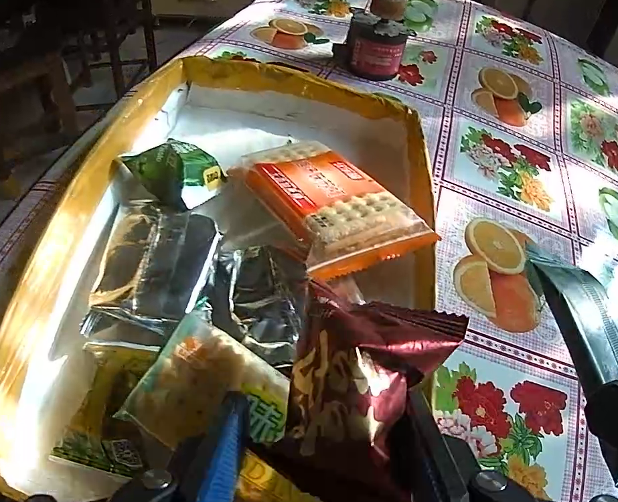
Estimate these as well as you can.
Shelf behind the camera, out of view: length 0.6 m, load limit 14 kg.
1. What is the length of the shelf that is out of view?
0.6 m
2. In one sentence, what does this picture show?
A gripper reaches toward a dark red packet among assorted wrapped snacks in a yellow-rimmed tray on a patterned tablecloth.
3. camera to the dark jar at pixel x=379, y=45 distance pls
~35 centimetres
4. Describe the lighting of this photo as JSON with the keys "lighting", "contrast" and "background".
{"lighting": "bright, sunlight-like light on the table and tray", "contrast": "strong, with bright patches and deep shadows", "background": "dark"}
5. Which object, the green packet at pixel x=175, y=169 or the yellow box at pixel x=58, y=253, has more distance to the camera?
The green packet
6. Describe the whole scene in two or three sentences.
A white tray with a yellow rim sits on a table covered by a cloth printed with fruit and flowers, and it holds several wrapped snack packets. A gripper at the bottom of the view is at a dark red packet, and a dark jar stands beyond the tray. Dark wooden furniture is visible in the shadowy background.
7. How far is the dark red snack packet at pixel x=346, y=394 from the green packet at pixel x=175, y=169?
~17 centimetres
